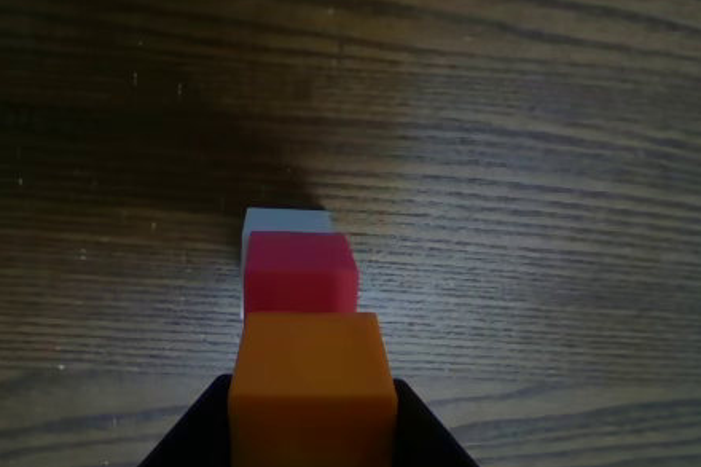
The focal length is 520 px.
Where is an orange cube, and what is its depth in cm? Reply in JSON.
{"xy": [313, 394], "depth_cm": 8.1}
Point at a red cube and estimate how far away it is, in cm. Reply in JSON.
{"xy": [300, 265], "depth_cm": 11.6}
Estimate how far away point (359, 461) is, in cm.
8.3
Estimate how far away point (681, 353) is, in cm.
18.7
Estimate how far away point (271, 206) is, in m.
0.16
